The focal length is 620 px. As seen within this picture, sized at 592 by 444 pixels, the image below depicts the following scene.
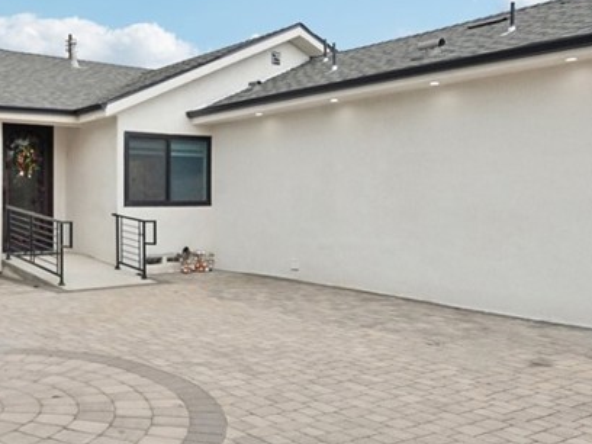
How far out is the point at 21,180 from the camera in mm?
12011

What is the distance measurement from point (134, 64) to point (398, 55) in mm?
9207

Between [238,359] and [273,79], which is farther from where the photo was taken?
[273,79]

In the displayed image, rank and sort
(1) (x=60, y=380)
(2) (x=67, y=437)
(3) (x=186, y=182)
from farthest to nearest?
1. (3) (x=186, y=182)
2. (1) (x=60, y=380)
3. (2) (x=67, y=437)

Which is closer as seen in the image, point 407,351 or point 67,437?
point 67,437

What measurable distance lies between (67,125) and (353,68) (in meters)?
5.70

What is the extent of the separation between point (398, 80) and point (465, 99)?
89 centimetres

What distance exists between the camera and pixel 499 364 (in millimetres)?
6345

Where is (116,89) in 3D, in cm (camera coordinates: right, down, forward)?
(-401, -296, 1309)

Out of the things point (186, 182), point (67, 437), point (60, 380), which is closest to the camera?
point (67, 437)

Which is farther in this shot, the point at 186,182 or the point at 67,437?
the point at 186,182

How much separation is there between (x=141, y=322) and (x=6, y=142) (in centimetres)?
651

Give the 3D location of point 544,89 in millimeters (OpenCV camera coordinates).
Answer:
(2879, -1648, 8285)

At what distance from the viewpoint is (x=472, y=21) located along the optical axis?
1114 cm

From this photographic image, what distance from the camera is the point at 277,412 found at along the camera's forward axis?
4.63m

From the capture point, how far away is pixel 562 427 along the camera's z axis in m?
4.78

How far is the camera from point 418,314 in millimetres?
8643

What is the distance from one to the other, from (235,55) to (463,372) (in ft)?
28.5

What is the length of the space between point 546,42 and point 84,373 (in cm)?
614

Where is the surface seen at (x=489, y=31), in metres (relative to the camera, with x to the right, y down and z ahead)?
(2.70, -2.83, 9.78)

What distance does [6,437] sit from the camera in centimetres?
375

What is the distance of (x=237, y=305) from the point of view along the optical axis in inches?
347

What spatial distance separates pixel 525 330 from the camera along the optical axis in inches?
311
